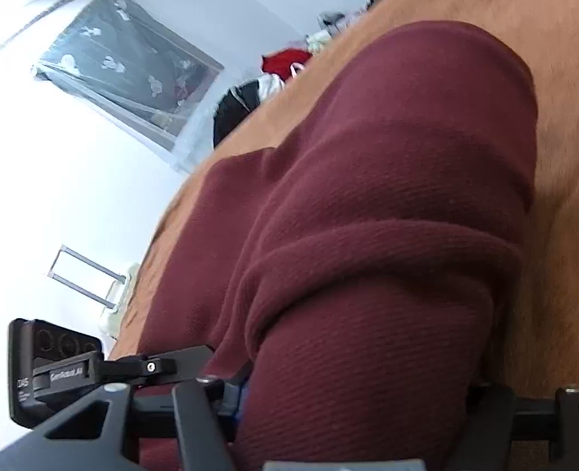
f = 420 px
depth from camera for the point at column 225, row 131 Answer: about 2.27 meters
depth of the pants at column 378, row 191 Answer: about 0.09 meters
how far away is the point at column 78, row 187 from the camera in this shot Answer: about 1.88 meters
